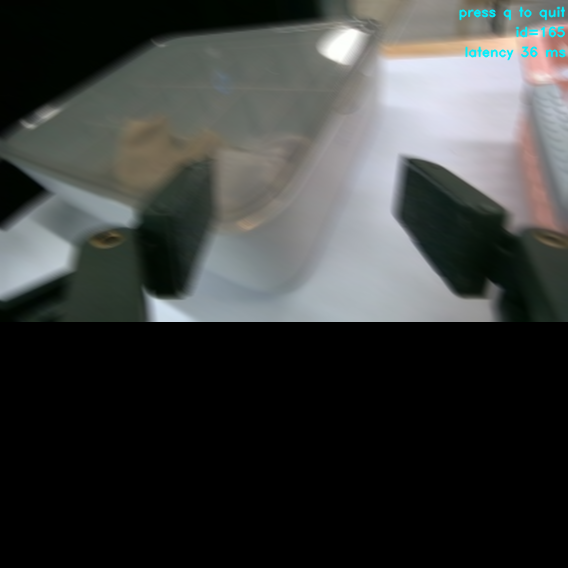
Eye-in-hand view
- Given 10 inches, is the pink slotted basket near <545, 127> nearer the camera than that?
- Yes.
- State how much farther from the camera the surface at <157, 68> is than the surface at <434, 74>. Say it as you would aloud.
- Two inches.
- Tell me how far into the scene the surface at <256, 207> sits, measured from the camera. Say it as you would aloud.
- Five inches.
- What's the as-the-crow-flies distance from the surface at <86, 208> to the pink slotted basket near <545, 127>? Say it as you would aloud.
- Thirteen inches.
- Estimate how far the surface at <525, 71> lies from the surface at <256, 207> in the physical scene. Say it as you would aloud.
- Six inches.
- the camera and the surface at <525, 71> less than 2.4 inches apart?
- No.
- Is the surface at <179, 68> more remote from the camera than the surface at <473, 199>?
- Yes.
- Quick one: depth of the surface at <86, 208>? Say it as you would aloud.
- Ten inches.
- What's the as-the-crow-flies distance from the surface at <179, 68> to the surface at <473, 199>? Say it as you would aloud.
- Fourteen inches.
